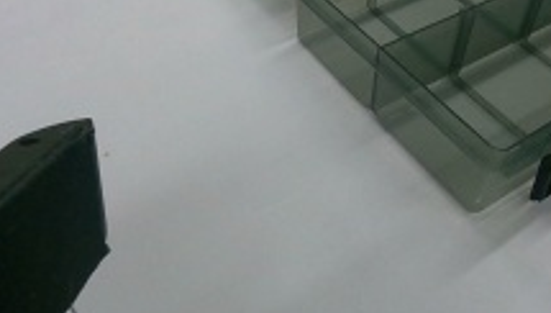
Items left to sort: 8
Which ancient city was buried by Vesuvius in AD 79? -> Pompeii was buried by the eruption of Vesuvius in AD 79.
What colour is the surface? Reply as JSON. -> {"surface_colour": "white"}
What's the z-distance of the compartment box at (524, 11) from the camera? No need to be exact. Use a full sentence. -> The compartment box at (524, 11) is at a depth of 10 inches.
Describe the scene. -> A see-through, grey-green plastic tray with dividers sits at the upper right on a plain, pale surface. A dark gripper finger comes in from the left, and a small piece of something black shows at the right edge.
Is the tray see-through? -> Yes, it is.
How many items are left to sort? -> There are 8 items left to sort.
